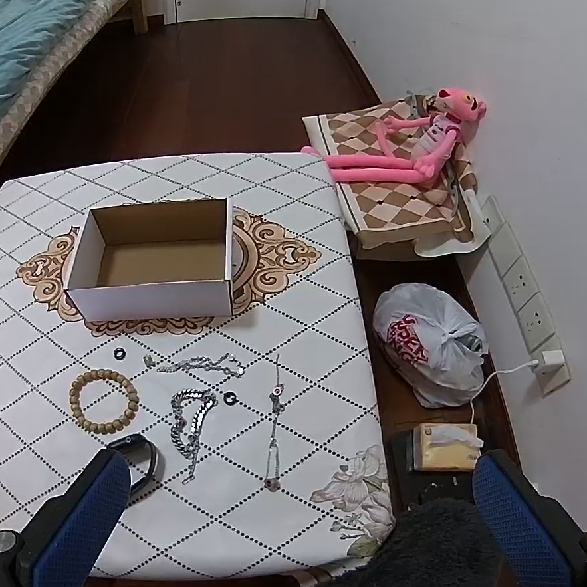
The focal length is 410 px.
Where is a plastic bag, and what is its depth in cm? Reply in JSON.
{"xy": [431, 338], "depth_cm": 77.8}
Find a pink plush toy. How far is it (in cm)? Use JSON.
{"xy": [457, 107], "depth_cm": 76.9}
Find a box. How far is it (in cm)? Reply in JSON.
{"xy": [158, 260], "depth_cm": 48.6}
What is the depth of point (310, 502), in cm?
37.3
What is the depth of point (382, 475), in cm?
39.4
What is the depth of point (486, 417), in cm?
86.7
